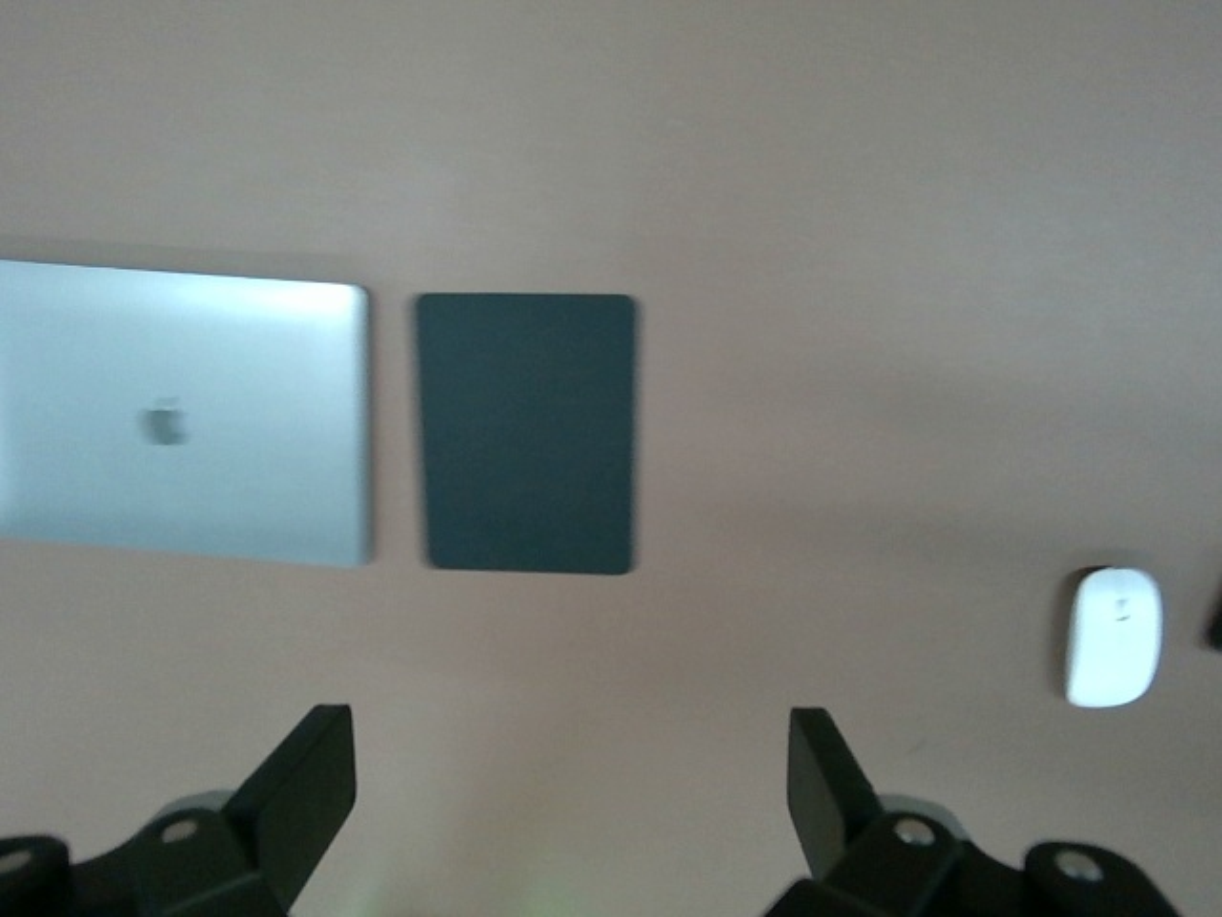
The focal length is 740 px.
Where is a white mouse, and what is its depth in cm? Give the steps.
Pixel: (1117, 602)
Opposite edges: (1070, 635), (1160, 639)
Size in the image = sqrt((1160 - 1070)^2 + (639 - 635)^2) = 90 px
Physical size: about 6.5 cm
Depth = focal length * physical size / size in the image = 740 * 6.5 / 90 = 53.4 cm
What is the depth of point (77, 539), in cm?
57.2
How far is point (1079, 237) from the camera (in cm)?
49.9
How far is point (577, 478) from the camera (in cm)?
55.0
